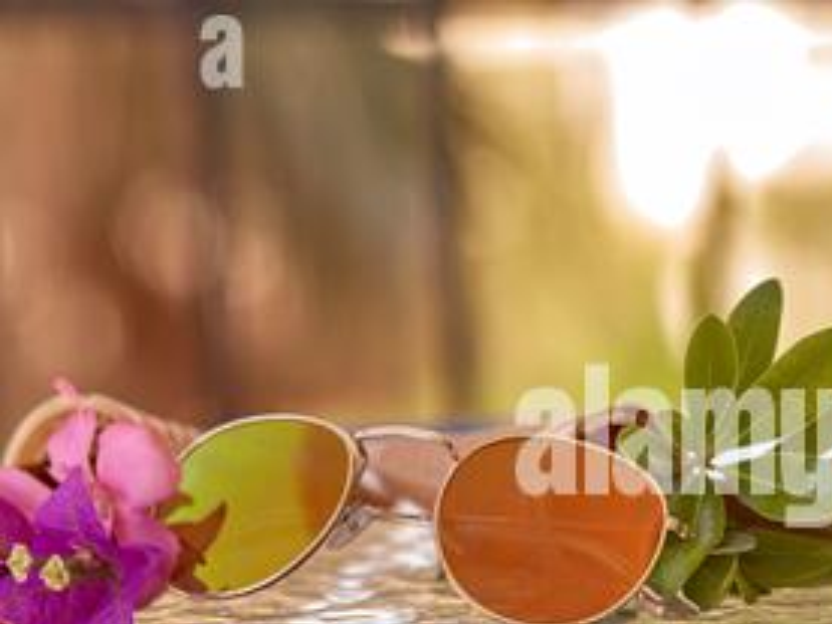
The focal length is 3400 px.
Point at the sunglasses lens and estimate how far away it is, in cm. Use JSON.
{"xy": [550, 529], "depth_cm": 81.8}
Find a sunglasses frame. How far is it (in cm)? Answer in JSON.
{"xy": [366, 510], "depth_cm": 88.6}
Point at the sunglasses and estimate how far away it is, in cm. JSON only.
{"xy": [471, 495], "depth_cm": 82.6}
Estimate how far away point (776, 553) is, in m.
0.812
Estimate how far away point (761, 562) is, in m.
0.812
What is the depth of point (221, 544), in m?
0.856
